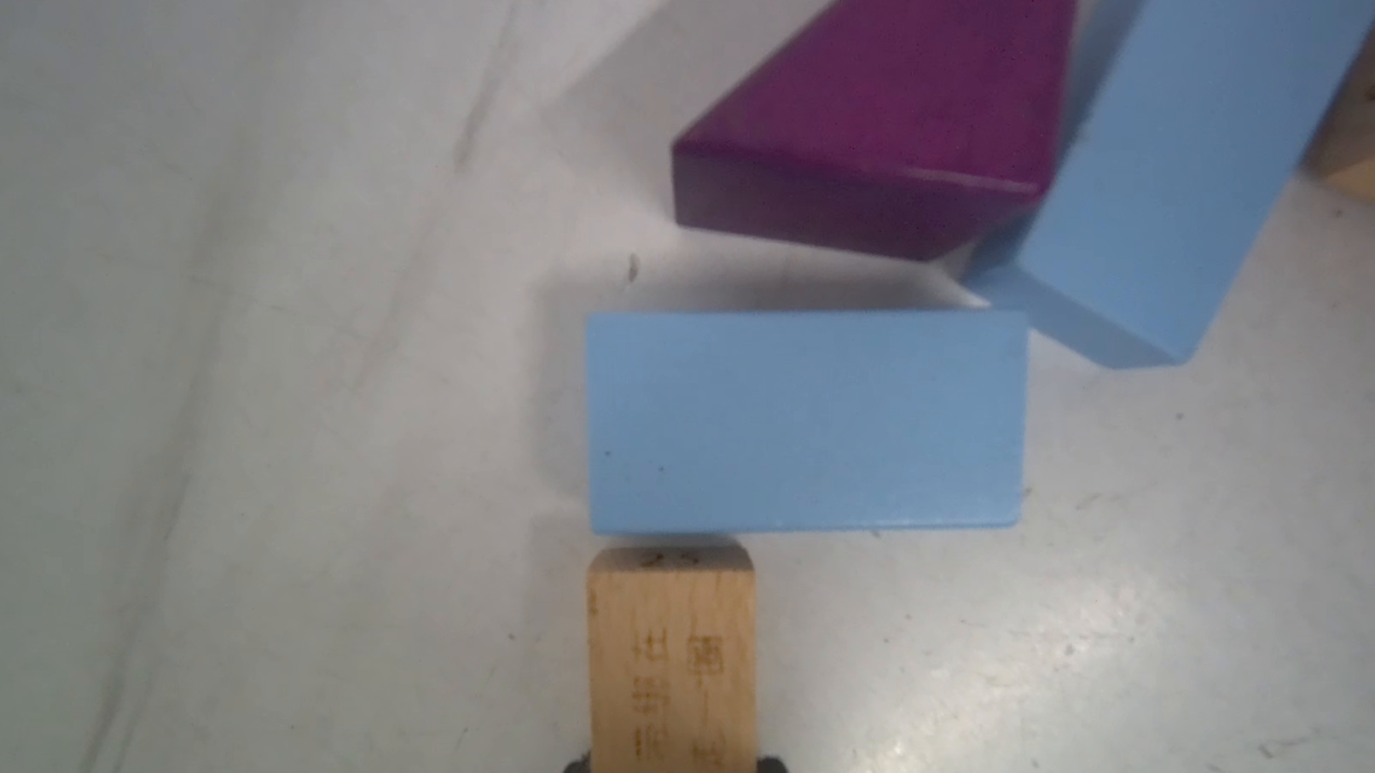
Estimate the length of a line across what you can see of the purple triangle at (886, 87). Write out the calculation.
Actual size ≈ 3.2 cm
Opposite edges: (756, 69), (1061, 112)
Apparent size = √((1061 - 756)² + (112 - 69)²) = 308 px
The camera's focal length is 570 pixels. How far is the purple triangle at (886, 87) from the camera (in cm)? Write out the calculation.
Distance from the camera = focal length · actual size / apparent size = 570 · 3.2 / 308 = 5.9 cm
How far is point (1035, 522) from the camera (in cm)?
9.0
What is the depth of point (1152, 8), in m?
0.07
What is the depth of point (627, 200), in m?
0.09
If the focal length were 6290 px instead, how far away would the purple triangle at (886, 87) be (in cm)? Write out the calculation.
Distance from the camera = focal length · actual size / apparent size = 6290 · 3.2 / 308 = 65.4 cm
